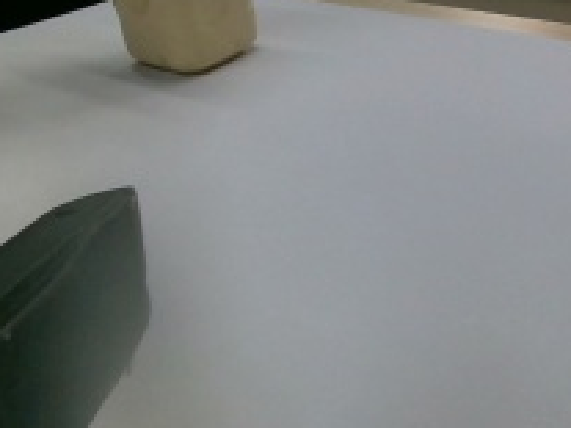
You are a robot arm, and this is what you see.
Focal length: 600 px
Q: What's the camera's distance to the point at <489, 404>? Report lengths in metres. Round it. Tell me briefly.
A: Depth: 0.19 metres.
Q: the depth at the point at <517, 34>? Report lengths in metres. Round it. Tell me briefly.
A: 0.44 metres, roughly.
Q: Looking at this photo, what's the depth of the point at <321, 26>? Report lengths in metres. Round it. Tell me briefly.
A: It's 0.51 metres away.
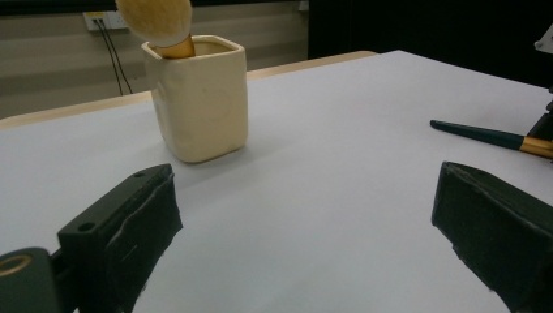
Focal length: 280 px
Q: What's the camera's distance to the point at <35, 61>? Report lengths in metres. Round it. Tell me briefly.
A: Depth: 1.11 metres.
Q: the depth at the point at <530, 172>? Report lengths in metres. Round it. Tell me briefly.
A: 0.30 metres, roughly.
Q: Looking at this photo, what's the depth of the point at <425, 167>? Report lengths in metres. Round it. Tell me briefly.
A: It's 0.30 metres away.
